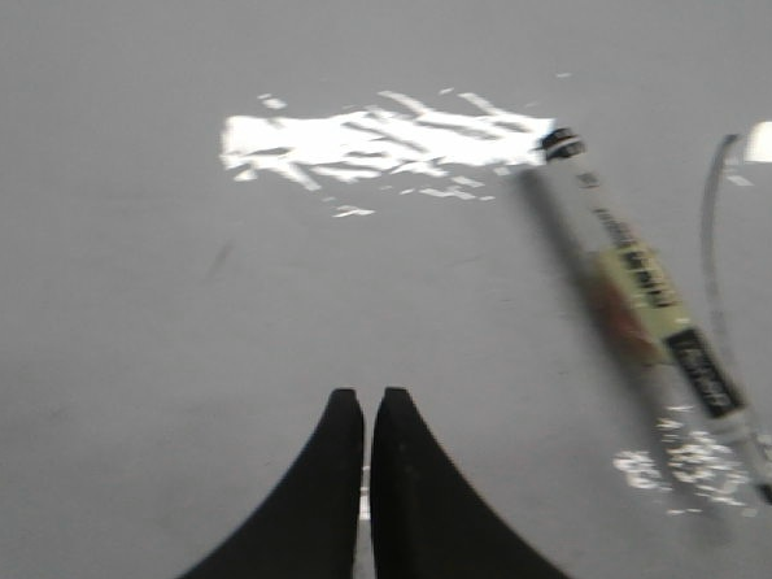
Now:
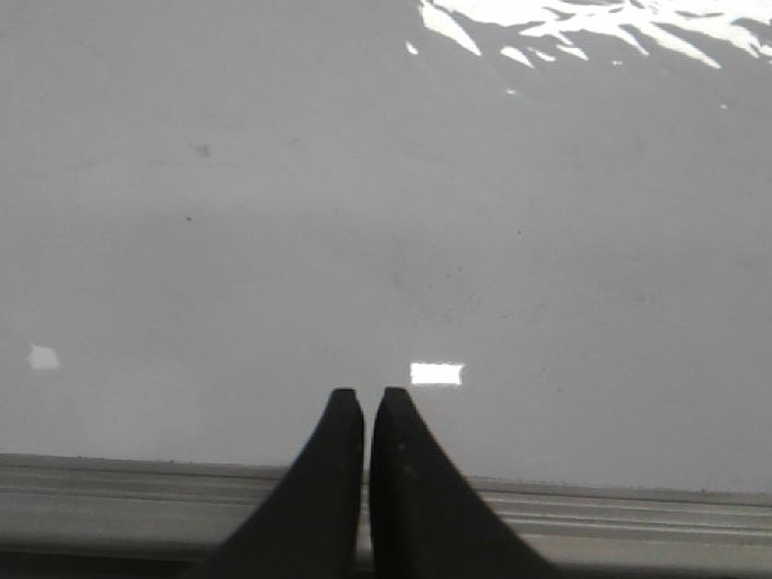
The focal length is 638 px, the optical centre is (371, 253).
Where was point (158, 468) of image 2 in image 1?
out of view
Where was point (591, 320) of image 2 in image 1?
hidden
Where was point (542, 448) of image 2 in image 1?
out of view
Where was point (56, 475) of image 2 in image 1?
out of view
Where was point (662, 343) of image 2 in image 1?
hidden
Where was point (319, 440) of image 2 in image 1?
on the gripper
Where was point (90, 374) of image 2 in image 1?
out of view
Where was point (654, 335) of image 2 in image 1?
hidden
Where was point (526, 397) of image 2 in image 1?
out of view
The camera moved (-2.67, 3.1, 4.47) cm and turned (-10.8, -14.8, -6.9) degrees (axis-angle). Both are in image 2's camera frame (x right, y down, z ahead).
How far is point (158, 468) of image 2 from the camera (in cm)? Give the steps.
Match in image 1: out of view, so can't triangulate
Depth by eye ~ 16.1 cm
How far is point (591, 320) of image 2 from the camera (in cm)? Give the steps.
Match in image 1: hidden, so can't triangulate
Depth by eye ~ 16.7 cm
